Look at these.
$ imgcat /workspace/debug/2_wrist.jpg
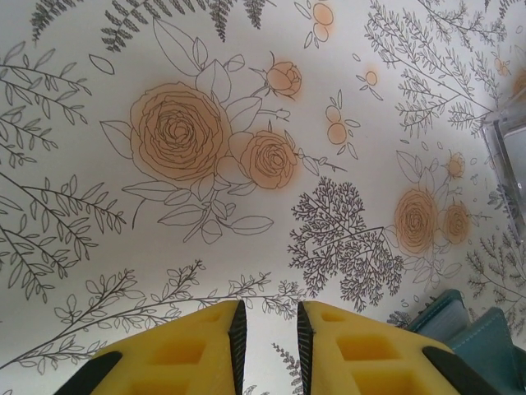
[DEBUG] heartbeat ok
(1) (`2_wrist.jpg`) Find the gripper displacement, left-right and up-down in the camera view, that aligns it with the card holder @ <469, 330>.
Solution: Translate 10.7 centimetres to the right and 6.7 centimetres down.
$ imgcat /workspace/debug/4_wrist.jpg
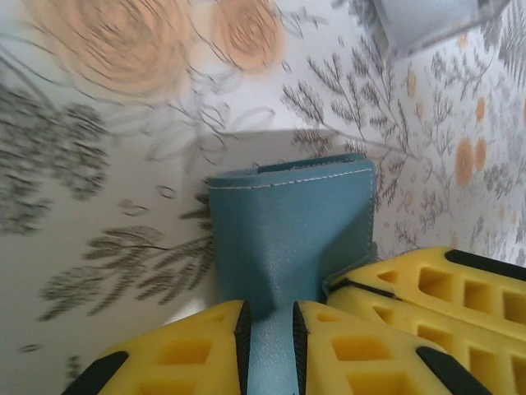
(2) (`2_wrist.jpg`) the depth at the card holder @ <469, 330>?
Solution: Close to 17.0 centimetres.
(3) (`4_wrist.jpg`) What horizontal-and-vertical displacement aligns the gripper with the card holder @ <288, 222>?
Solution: That's 0.5 centimetres to the right and 2.1 centimetres up.
